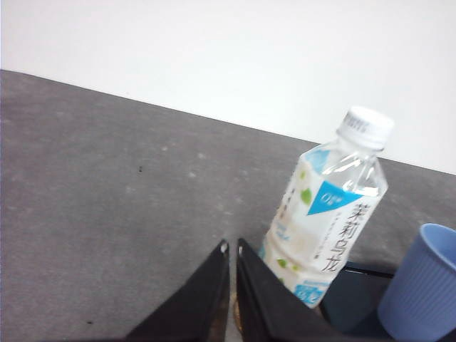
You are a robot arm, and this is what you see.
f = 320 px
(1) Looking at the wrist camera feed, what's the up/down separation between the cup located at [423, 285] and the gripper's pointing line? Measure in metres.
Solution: down by 0.132
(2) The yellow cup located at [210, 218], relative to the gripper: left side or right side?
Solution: No yellow cup visible
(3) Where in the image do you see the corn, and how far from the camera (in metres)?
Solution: Not in the image
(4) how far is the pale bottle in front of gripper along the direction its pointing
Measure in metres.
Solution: 0.085
